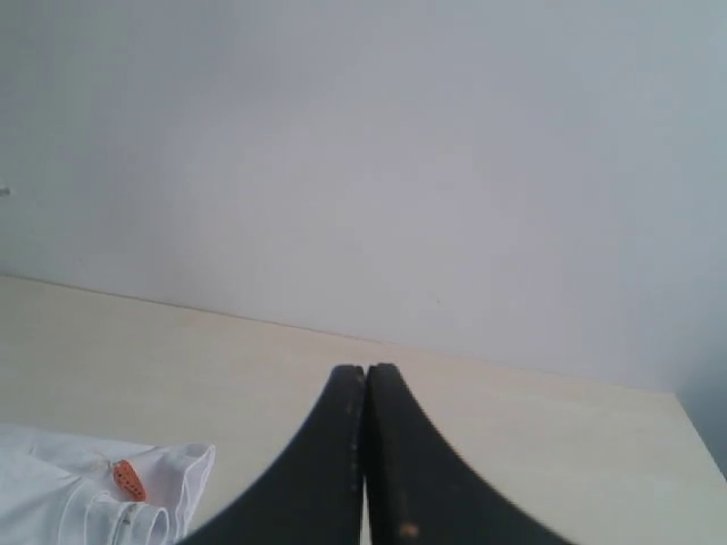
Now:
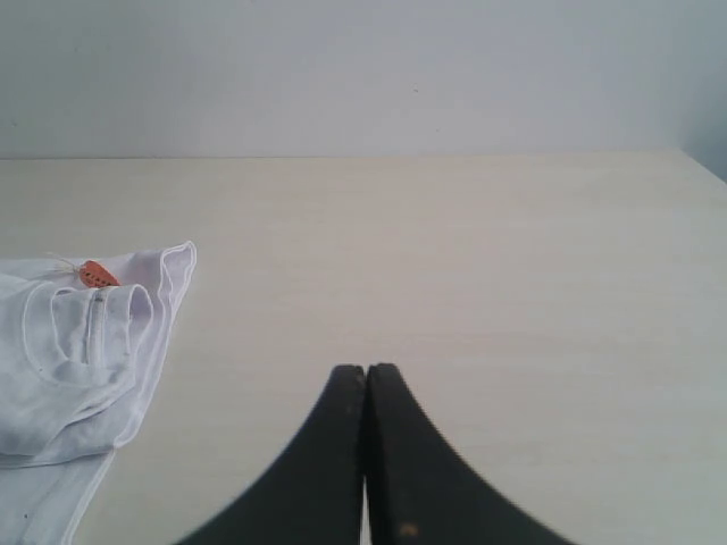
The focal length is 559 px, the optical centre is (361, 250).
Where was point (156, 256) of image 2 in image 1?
[181, 469]
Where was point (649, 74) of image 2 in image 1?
[651, 329]
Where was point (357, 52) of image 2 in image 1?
[391, 265]
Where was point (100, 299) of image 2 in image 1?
[127, 521]
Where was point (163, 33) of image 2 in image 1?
[227, 222]
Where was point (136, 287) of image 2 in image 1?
[160, 511]
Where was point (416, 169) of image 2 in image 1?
[426, 369]
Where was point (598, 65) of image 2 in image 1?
[605, 313]
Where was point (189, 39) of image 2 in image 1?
[248, 230]
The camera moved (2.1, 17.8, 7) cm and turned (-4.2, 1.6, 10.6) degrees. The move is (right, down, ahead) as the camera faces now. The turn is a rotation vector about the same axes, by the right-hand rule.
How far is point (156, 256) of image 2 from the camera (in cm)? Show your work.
Match in image 1: (181, 469)
Lens distortion: small
With the camera's turn undone = (181, 469) rotated by (4.2, -1.6, -10.6) degrees = (208, 455)
Parallax in y = 455 - 256 = 199 px
Pixels from centre = 455 - 250 = 205 px
Depth = (focal length × move down - pixels from centre × move ahead) / parallax = (559 × 17.8 - 205 × 7) / 199 = (9950.2 - 1435) / 199 = 8515.2 / 199 = 42.8 cm
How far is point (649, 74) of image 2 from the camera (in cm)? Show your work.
Match in image 1: (651, 329)
Lens distortion: small
With the camera's turn undone = (651, 329) rotated by (4.2, -1.6, -10.6) degrees = (636, 235)
Parallax in y = 235 - 74 = 161 px
Pixels from centre = 235 - 250 = -15 px
Depth = (focal length × move down - pixels from centre × move ahead) / parallax = (559 × 17.8 - (-15) × 7) / 161 = (9950.2 - (-105)) / 161 = 10055.2 / 161 = 62.5 cm
